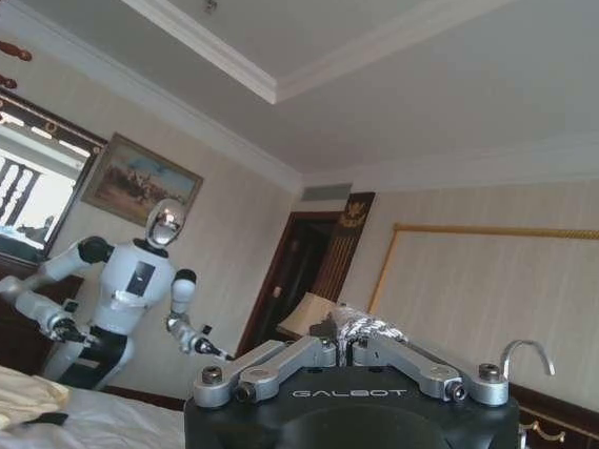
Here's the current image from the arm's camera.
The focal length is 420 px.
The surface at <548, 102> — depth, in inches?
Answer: 77.7 in
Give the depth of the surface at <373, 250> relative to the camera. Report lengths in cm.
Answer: 304.2 cm
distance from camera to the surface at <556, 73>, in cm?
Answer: 177.2 cm
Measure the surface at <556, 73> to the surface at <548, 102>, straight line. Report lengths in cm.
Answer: 23.3 cm
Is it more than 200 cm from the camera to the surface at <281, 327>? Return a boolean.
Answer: true
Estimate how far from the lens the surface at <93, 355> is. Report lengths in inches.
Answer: 70.0 in
